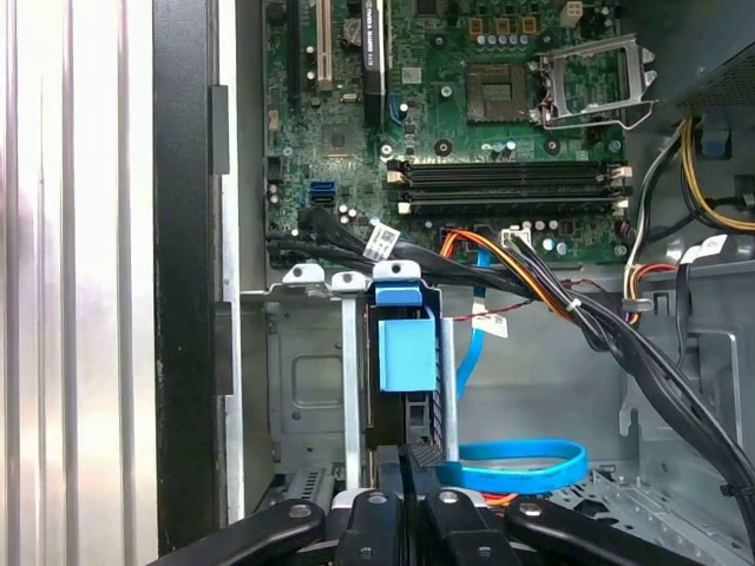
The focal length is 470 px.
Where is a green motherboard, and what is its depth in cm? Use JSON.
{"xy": [463, 81], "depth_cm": 31.9}
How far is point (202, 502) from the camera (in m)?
0.15
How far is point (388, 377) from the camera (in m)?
0.17
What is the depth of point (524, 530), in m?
0.10
